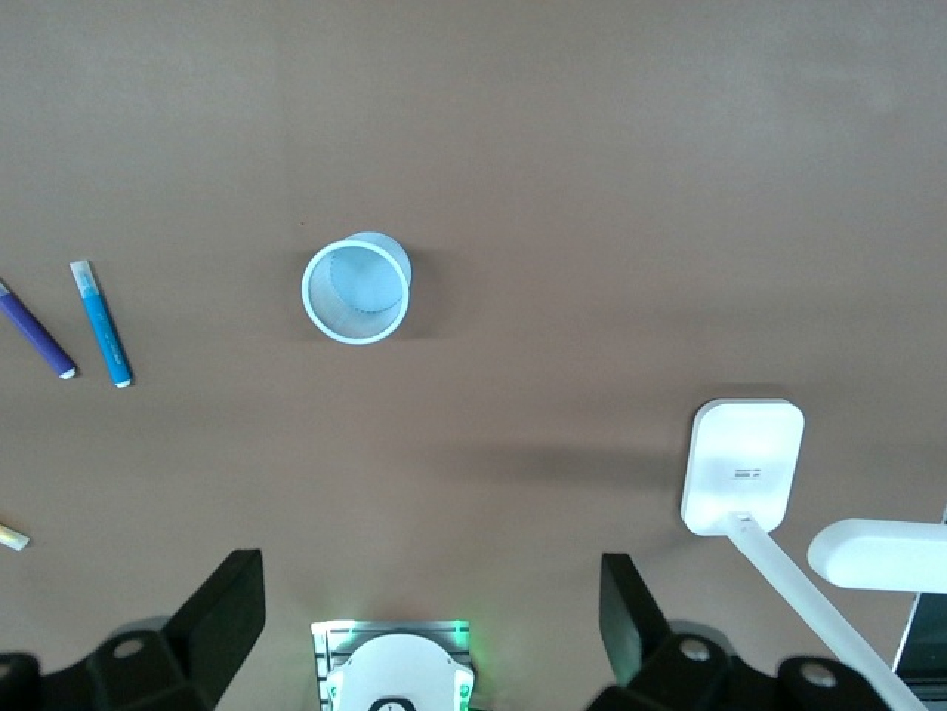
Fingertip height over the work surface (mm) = 438
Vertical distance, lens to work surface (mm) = 574
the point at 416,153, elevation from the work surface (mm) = 0
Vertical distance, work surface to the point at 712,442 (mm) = 16
